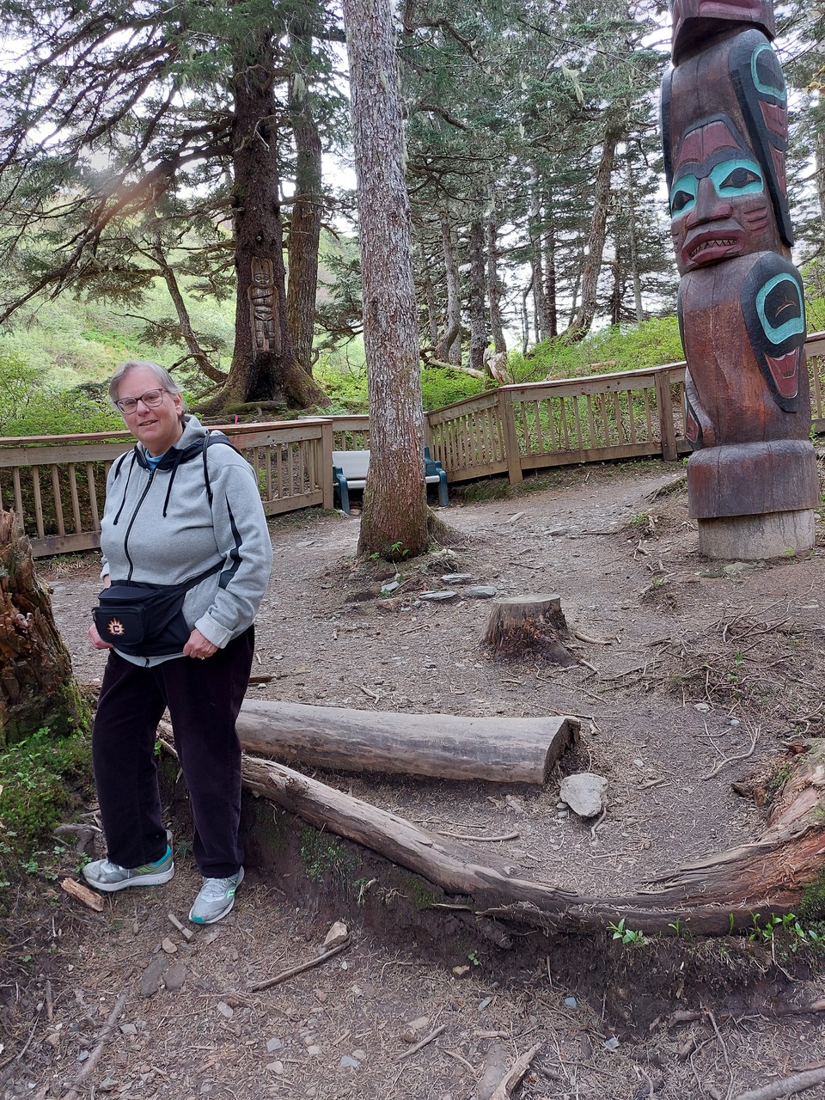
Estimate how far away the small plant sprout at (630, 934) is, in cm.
199.8
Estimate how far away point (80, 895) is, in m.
2.602
